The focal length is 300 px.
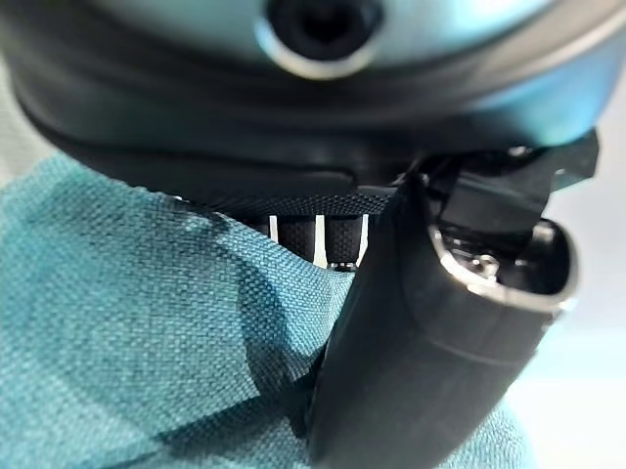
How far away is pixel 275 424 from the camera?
0.08 meters

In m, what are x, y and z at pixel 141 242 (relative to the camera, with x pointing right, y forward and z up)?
(-0.048, 0.077, 0.001)

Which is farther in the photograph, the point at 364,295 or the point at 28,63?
the point at 364,295

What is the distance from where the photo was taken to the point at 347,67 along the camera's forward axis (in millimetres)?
46

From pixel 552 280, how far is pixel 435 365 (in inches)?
1.20

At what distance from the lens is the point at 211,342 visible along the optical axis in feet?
0.24

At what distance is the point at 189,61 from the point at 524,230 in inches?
2.87

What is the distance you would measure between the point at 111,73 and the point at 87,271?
48mm

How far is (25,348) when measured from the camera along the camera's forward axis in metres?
0.06

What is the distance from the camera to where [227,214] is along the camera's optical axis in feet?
0.27

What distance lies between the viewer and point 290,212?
8.7 cm

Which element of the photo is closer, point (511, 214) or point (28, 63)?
point (28, 63)

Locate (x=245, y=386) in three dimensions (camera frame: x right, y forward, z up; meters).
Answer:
(-0.021, 0.077, -0.036)

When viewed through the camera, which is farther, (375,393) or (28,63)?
(375,393)

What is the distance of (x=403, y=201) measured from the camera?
0.216 feet

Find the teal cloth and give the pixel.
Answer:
[128, 333]

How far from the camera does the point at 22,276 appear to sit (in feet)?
0.21

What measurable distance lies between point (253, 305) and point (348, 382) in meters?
0.03
